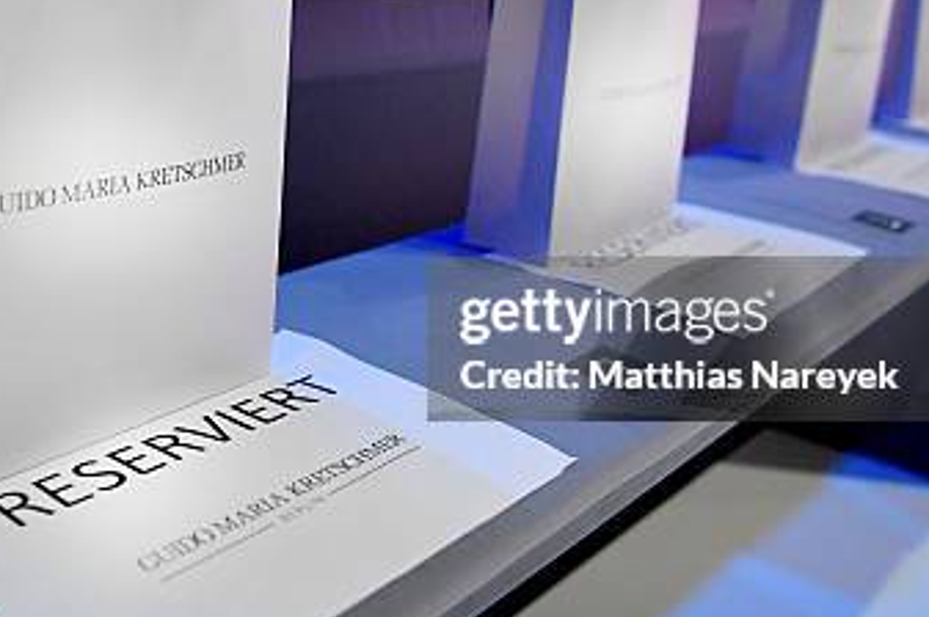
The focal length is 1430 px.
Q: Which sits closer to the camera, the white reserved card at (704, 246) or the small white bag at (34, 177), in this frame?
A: small white bag
